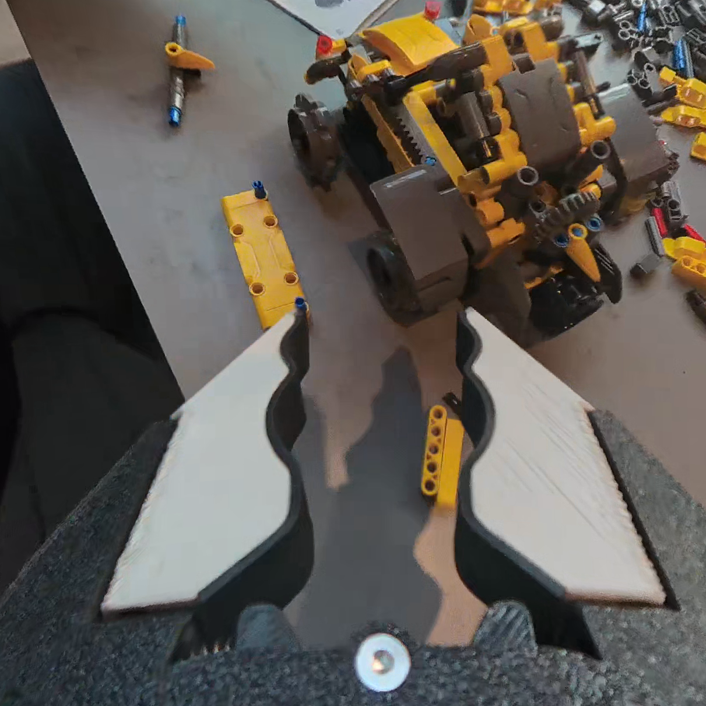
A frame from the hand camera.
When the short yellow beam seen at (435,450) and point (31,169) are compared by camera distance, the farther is point (31,169).
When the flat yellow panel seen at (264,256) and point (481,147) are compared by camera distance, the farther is the flat yellow panel seen at (264,256).
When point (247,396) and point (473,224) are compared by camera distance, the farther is point (473,224).
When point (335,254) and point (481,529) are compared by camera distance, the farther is point (335,254).
